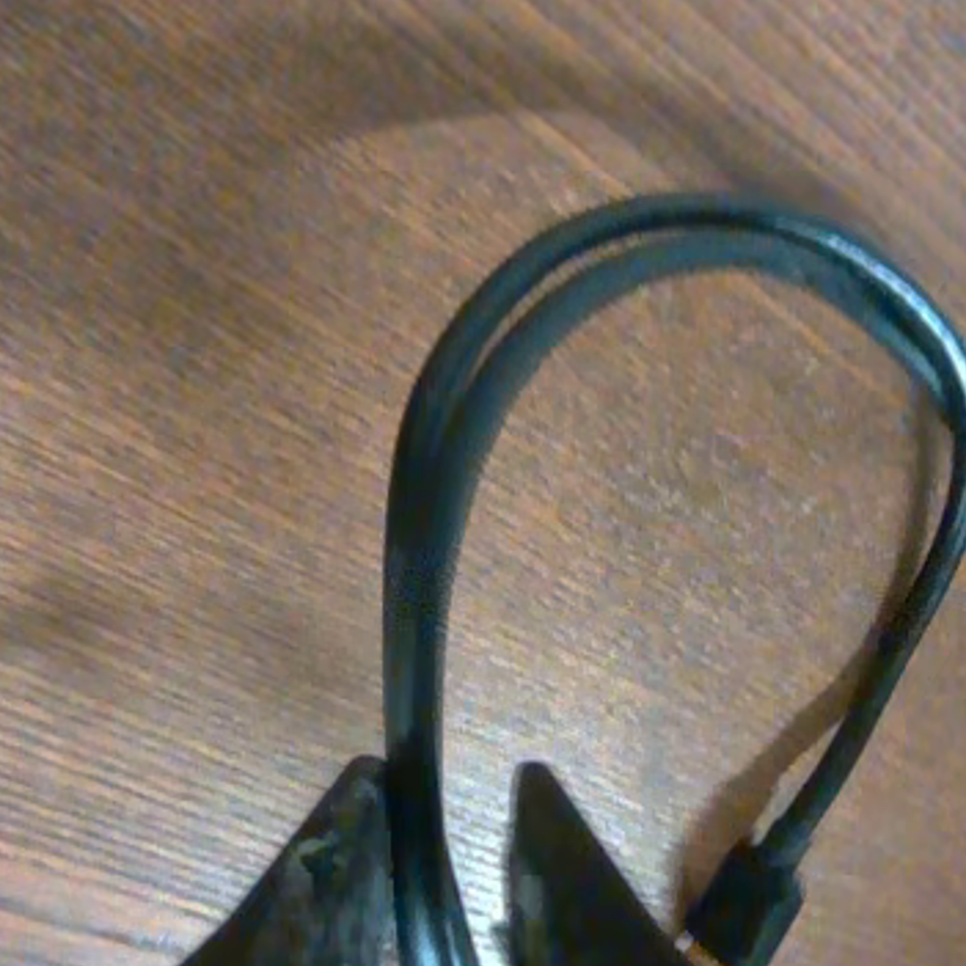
The gripper's vertical error to the black plug @ (749, 904), expressed in its own frame, is 2.8 inches down.
Compared with the fingertips, the black plug @ (749, 904) sits off to the side by 2.1 inches to the right.
